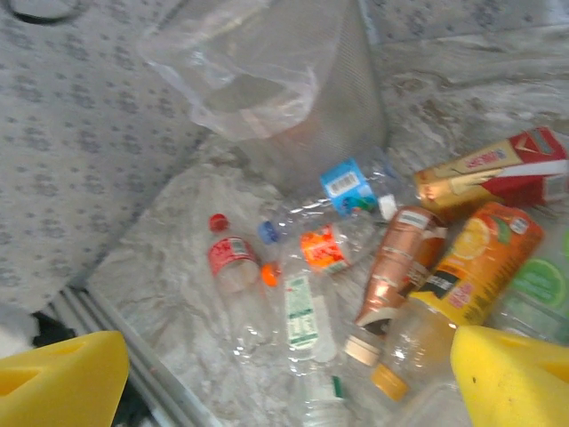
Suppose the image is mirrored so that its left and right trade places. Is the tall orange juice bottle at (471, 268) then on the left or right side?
left

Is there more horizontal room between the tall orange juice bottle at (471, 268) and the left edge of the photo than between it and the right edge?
yes

